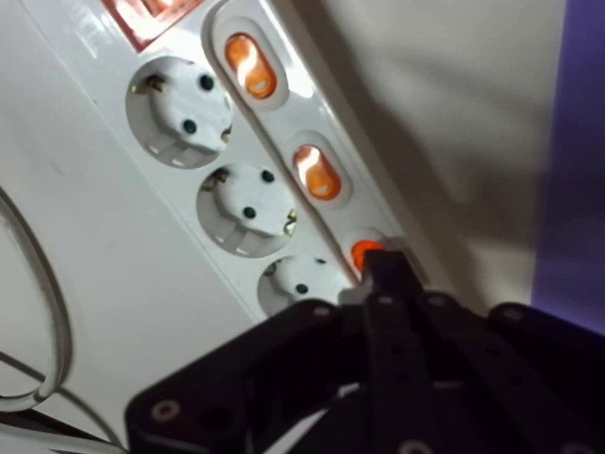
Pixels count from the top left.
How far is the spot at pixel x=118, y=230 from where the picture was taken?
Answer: 23.9 cm.
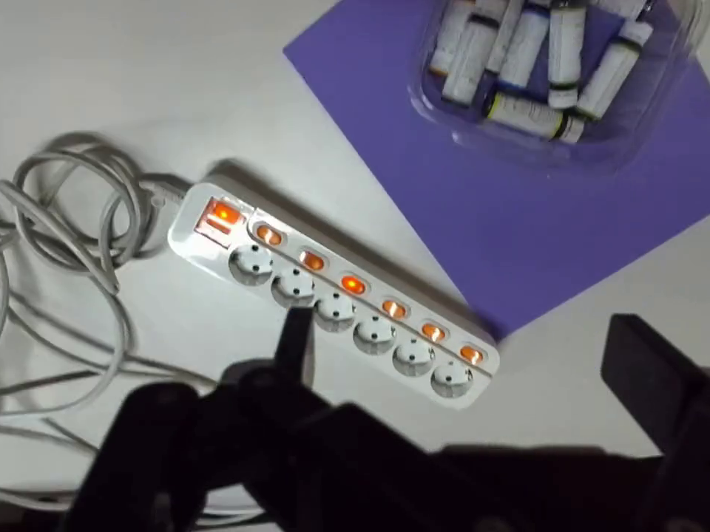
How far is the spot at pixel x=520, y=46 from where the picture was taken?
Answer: 40.3 cm.
